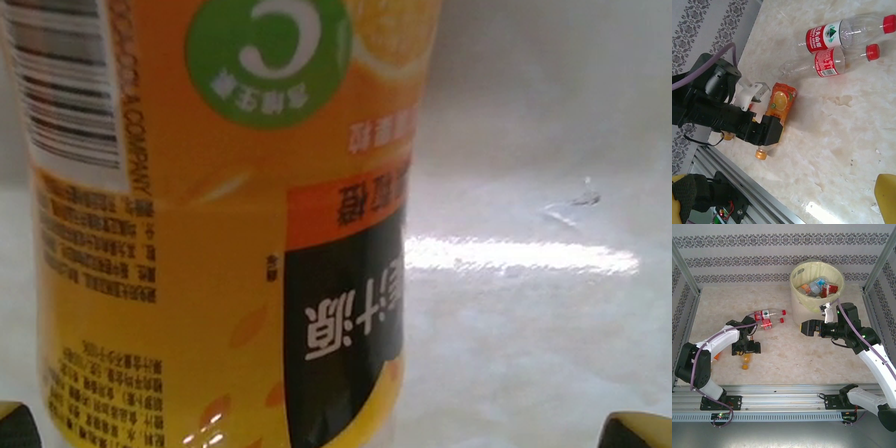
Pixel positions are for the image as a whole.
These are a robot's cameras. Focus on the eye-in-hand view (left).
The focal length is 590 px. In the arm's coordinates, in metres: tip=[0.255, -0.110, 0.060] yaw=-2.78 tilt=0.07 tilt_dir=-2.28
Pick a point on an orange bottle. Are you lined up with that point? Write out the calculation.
Orange bottle: at (220, 233)
Spot straight below the gripper: (317, 436)
Offset right in the image ~ -0.011 m
Offset up in the image ~ 0.042 m
Image right, in the arm's axes = (cos(yaw), sin(yaw)) = (cos(-2.78), sin(-2.78)) = (-0.935, -0.354)
Image up, in the arm's axes = (-sin(yaw), cos(yaw)) = (0.354, -0.935)
Move = offset right * image right + offset up * image up = -0.011 * (-0.935, -0.354) + 0.042 * (0.354, -0.935) = (0.025, -0.035) m
New position = tip + move = (0.255, -0.110) + (0.025, -0.035) = (0.280, -0.145) m
Distance to move = sqrt(0.025**2 + (-0.035)**2) = 0.043 m
Lined up (within 0.02 m)? 0.043 >= 0.02, so no
